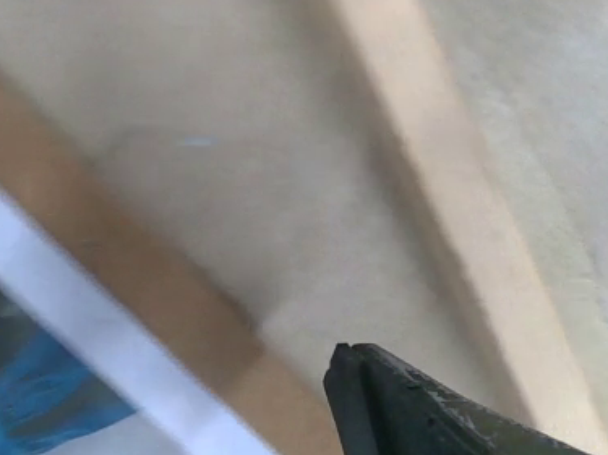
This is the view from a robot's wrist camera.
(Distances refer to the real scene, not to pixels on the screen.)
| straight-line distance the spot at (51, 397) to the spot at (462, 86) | 0.123 metres |
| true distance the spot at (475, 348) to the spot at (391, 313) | 0.026 metres |
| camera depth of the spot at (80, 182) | 0.152 metres |
